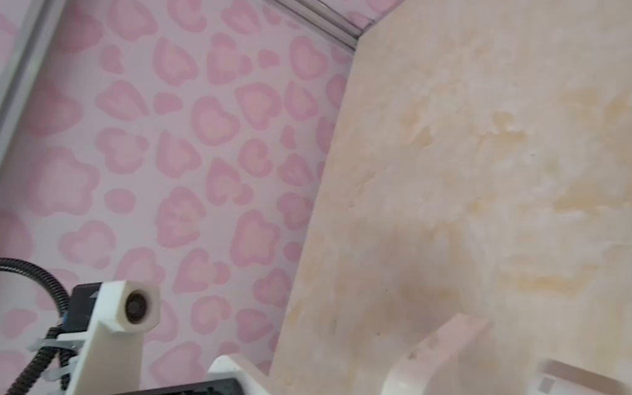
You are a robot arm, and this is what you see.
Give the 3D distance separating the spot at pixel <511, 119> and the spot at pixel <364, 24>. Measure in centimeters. Roughly 49.8 cm in a straight line.
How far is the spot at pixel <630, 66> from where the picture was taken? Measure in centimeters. 23.3 cm, roughly.
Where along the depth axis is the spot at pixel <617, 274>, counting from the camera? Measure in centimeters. 20.3 cm, roughly.
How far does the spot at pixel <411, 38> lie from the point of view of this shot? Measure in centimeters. Close to 53.4 cm.
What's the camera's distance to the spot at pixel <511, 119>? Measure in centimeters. It's about 31.9 cm away.
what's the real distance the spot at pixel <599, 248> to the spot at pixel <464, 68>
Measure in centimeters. Just about 24.0 cm.
